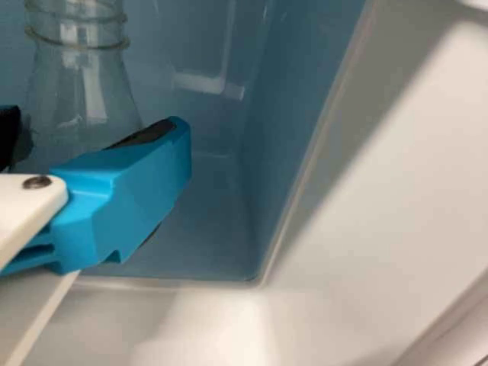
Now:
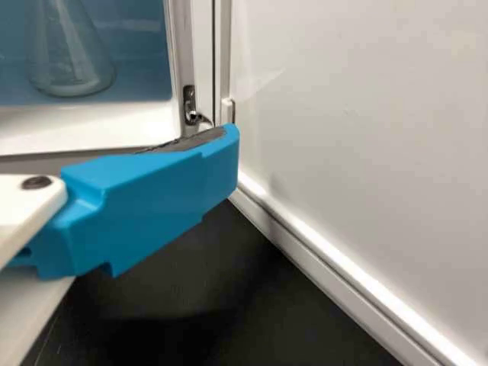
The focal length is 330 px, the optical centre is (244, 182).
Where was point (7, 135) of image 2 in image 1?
out of view
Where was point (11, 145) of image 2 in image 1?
out of view
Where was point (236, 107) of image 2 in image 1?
out of view
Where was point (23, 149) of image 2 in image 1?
out of view
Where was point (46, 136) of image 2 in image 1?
out of view
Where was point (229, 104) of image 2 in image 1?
out of view
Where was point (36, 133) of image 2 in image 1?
out of view
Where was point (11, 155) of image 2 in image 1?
out of view
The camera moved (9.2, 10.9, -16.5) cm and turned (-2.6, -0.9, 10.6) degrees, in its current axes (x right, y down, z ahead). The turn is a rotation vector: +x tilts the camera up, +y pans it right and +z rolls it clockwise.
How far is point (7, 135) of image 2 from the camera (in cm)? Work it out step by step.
Same point in image 1: out of view, so can't triangulate
Estimated depth ≈ 30.2 cm
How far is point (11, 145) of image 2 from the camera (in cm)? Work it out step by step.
Same point in image 1: out of view, so can't triangulate
Estimated depth ≈ 29.3 cm
